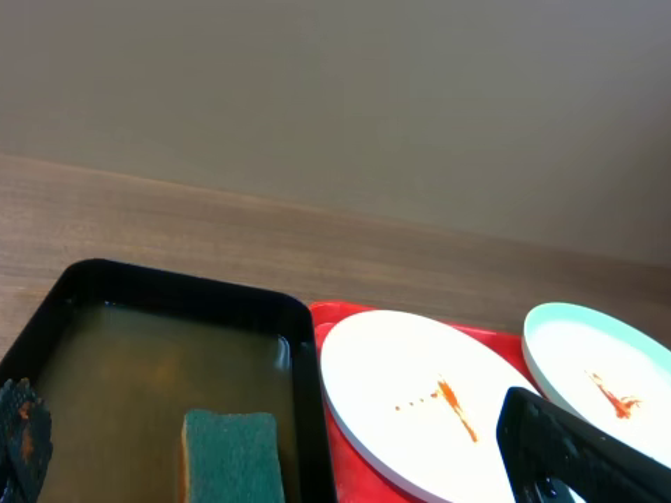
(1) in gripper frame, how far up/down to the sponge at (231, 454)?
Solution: 0.131m down
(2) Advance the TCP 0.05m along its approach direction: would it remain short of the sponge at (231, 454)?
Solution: yep
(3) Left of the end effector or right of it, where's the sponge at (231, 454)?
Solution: left
